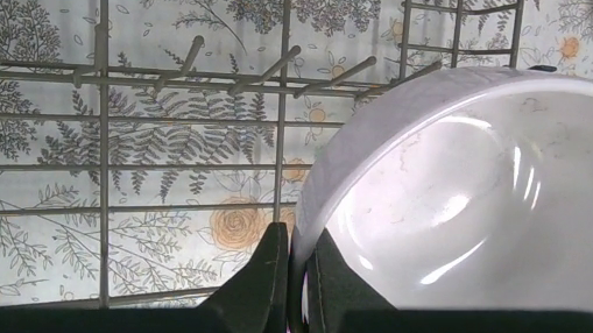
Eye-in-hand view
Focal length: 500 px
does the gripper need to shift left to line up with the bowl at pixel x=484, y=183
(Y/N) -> N
